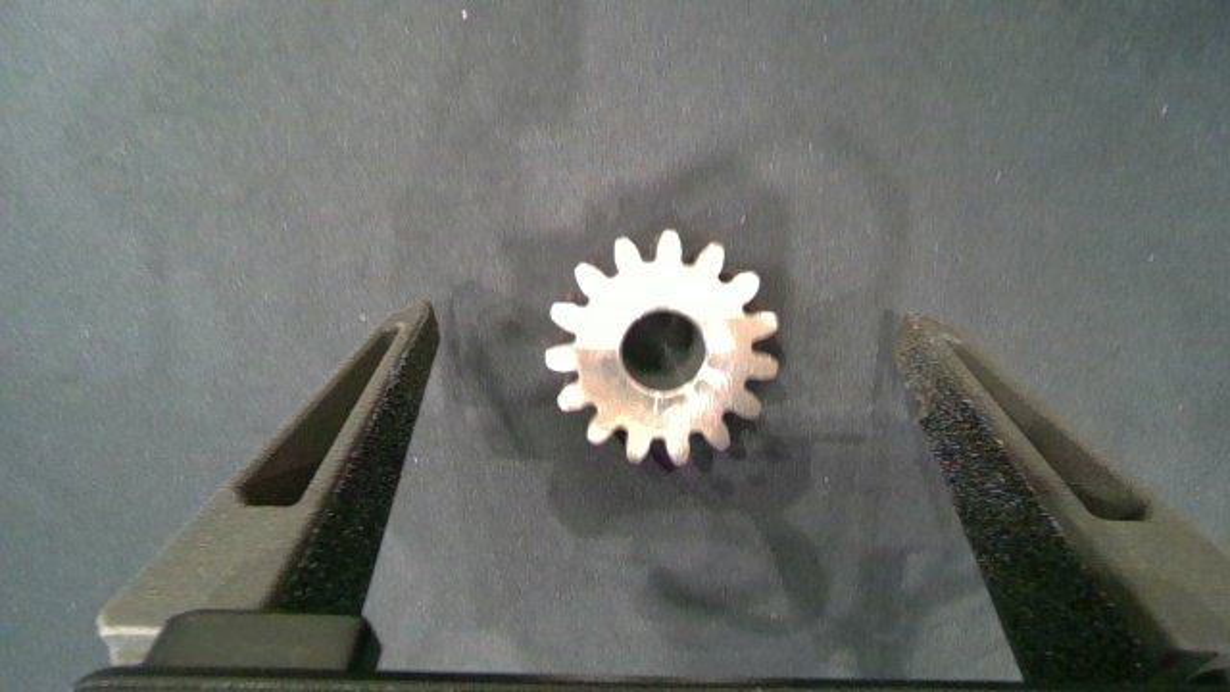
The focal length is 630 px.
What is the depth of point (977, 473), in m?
0.095
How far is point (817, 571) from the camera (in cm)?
14.9
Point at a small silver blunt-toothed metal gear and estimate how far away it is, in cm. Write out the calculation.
Pixel: (694, 316)
Edge pixels: (662, 233), (662, 439)
Span in pixels = 439 - 233 = 206 px
Physical span ≈ 3.8 cm
Distance = focal length * physical span / span in pixels = 630 * 3.8 / 206 = 11.6 cm
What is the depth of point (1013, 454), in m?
0.086
